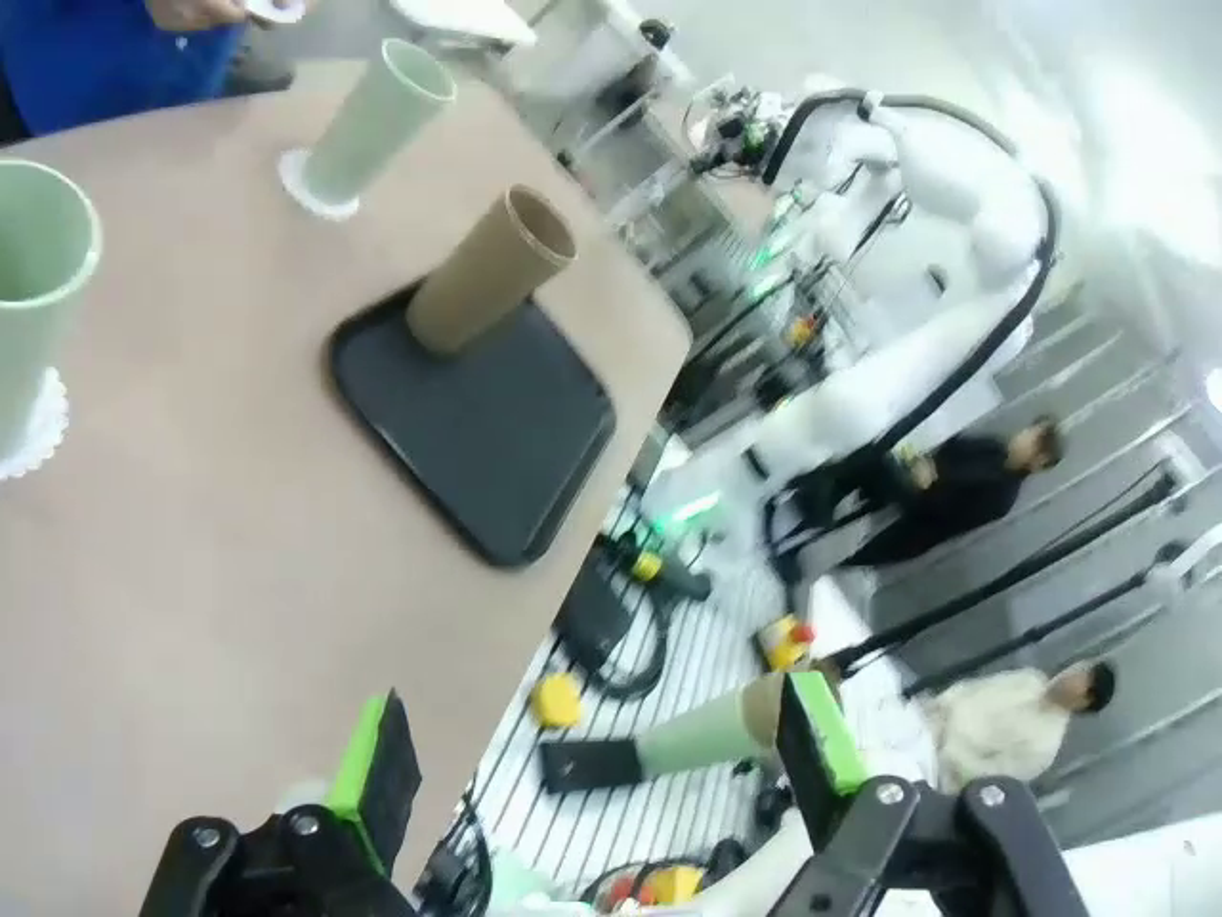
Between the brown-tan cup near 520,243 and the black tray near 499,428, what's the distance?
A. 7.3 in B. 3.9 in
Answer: A. 7.3 in
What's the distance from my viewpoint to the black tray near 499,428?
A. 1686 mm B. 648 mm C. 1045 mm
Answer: B. 648 mm
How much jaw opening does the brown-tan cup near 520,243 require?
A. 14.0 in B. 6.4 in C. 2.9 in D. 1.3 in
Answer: C. 2.9 in
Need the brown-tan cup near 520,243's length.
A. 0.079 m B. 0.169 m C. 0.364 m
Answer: B. 0.169 m
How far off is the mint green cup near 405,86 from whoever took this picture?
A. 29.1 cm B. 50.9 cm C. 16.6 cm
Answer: B. 50.9 cm
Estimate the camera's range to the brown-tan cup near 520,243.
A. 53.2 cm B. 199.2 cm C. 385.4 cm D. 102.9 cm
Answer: A. 53.2 cm
